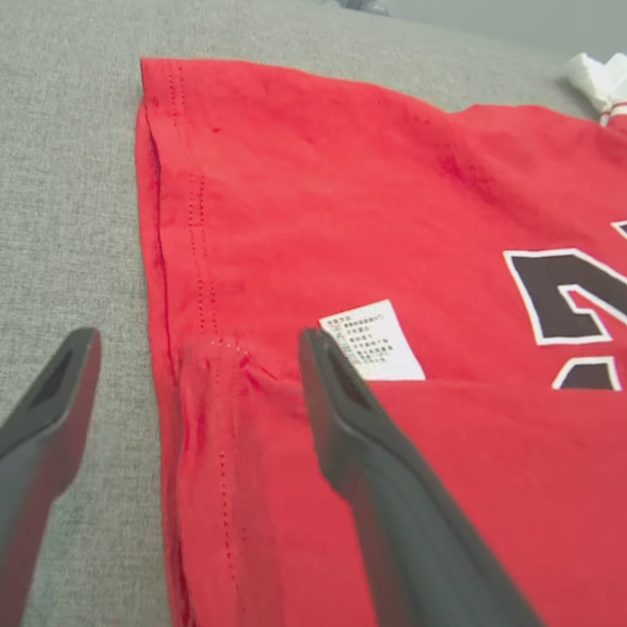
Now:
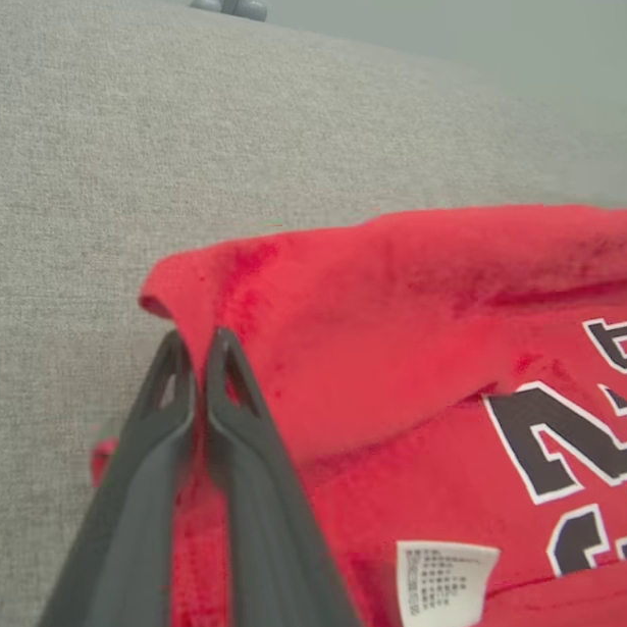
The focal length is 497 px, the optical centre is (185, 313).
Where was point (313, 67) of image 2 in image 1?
[444, 57]
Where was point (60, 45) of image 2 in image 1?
[207, 32]
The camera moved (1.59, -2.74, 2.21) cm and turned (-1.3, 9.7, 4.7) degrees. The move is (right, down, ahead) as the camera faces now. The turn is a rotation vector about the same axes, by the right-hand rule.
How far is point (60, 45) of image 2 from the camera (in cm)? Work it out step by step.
In image 1: (207, 32)
Lens distortion: small
Corrected for the turn = (207, 32) rotated by (1.3, -9.7, -4.7) degrees = (98, 16)
Parallax in x = 98 - 60 = 38 px
Pixels from centre = 98 - 185 = -87 px
Depth = (focal length * move right - pixels from centre * move ahead) / parallax = (497 * 1.59 - (-87) * 2.21) / 38 = (790.23 - (-192.27)) / 38 = 982.5 / 38 = 25.9 cm
